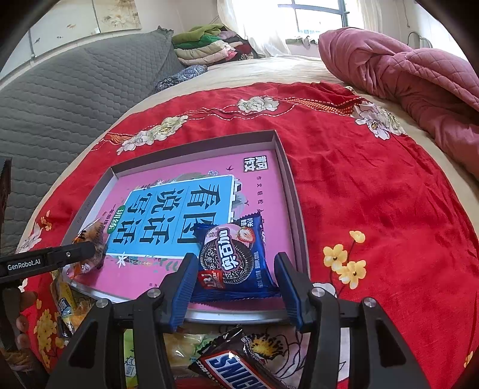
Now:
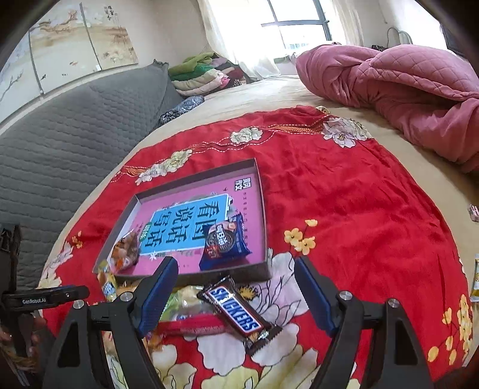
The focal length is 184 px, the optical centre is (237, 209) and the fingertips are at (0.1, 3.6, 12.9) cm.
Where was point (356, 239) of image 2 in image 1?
[415, 270]
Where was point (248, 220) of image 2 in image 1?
[266, 221]
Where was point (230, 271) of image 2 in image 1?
[244, 323]
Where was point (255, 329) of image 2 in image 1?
out of view
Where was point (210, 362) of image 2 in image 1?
out of view
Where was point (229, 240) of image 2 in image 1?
[241, 262]
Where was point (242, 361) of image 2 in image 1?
out of view
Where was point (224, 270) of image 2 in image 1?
[233, 322]
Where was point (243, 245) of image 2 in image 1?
[266, 275]
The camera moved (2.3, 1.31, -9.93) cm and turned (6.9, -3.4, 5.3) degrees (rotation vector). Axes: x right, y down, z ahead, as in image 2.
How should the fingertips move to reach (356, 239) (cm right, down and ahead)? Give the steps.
Same point in image 1: (415, 270)
Lens distortion: too large to triangulate
Depth ≈ 17.8 cm
Right of the camera ≈ 13.7 cm
Down from the camera ≈ 3.5 cm
Offset = (right, down, depth) - fingertips = (13.7, 3.5, 17.8) - (0.1, 3.6, 12.9) = (13.6, -0.1, 4.9) cm
Between the fingers? no
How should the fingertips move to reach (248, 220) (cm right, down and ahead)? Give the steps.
Same point in image 1: (266, 221)
Lens distortion: small
With the camera's turn undone = (266, 221) rotated by (-6.9, 3.4, -5.3) degrees = (280, 240)
Shift in x = 280 - 248 = 32 px
Pixels from centre = 280 - 237 = 43 px
Depth = (focal length × move right - pixels from centre × move ahead) / shift = (184 × 2.3 - 43 × (-9.93)) / 32 = (423.2 - (-426.99)) / 32 = 850.19 / 32 = 26.6 cm
Right of the camera = (x - centre x) × depth / focal length = (248 - 237) × 26.6 / 184 = 1.6 cm
Down from the camera = (y - centre y) × depth / focal length = (220 - 209) × 26.6 / 184 = 1.6 cm
Offset = (right, down, depth) - fingertips = (1.6, 1.6, 26.6) - (0.1, 3.6, 12.9) = (1.5, -2.0, 13.7) cm
Between the fingers? no
